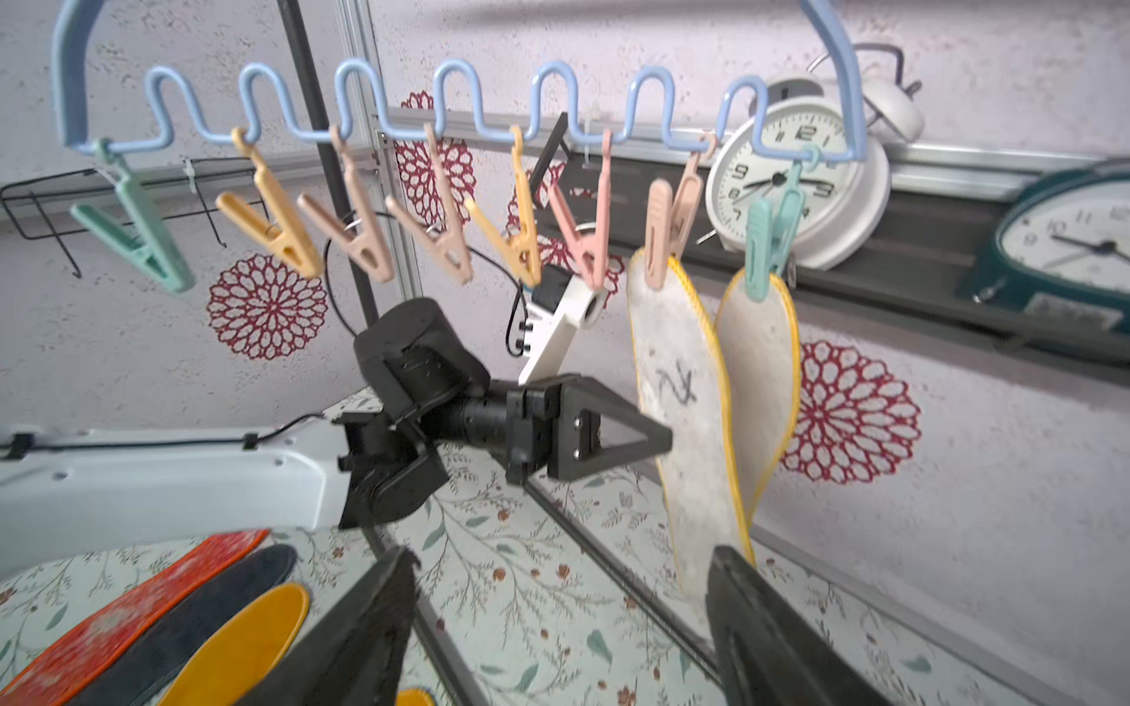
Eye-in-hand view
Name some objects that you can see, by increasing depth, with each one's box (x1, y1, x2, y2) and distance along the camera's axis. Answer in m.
1. plastic clothespin: [70, 139, 195, 292], 0.193 m
2. plastic clothespin: [645, 133, 717, 290], 0.223 m
3. yellow shoe insole: [715, 269, 801, 518], 0.234 m
4. yellow shoe insole: [627, 251, 753, 611], 0.250 m
5. white alarm clock: [706, 78, 922, 269], 0.252 m
6. yellow shoe insole: [158, 583, 309, 706], 0.397 m

